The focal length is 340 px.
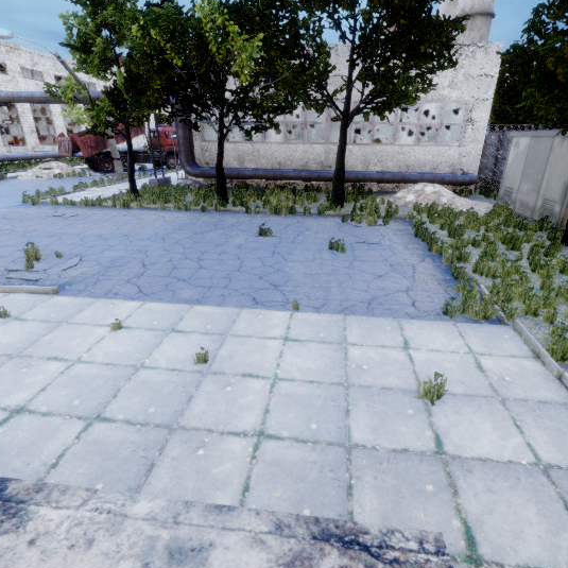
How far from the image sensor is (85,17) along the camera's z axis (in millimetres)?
13419

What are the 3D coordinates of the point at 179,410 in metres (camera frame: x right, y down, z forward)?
(-1.27, 1.55, 4.28)

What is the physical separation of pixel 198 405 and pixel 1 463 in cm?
197

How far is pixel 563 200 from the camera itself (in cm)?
1194

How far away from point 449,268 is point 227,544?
805 cm

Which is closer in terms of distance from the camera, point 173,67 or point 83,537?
point 83,537

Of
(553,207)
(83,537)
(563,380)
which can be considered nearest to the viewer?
(83,537)

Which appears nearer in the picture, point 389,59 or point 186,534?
point 186,534

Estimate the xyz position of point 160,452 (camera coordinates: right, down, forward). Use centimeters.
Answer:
(-130, 180, 373)

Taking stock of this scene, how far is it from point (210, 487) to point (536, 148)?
17.2 meters

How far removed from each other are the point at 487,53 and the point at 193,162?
1775 cm

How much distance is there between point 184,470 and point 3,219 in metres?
14.8

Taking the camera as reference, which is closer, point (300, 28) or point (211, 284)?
point (211, 284)

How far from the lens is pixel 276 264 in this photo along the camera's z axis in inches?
354

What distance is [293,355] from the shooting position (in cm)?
531

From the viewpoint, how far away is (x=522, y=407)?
4.24 meters

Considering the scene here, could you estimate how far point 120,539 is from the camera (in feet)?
9.41

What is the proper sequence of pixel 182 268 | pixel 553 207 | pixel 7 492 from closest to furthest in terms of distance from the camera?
1. pixel 7 492
2. pixel 182 268
3. pixel 553 207

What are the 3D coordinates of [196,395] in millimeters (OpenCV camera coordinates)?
(-1125, 1448, 4521)

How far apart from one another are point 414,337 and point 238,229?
8.12m

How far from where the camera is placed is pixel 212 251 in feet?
32.9

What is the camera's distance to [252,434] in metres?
3.92

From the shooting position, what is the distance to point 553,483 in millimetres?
3310
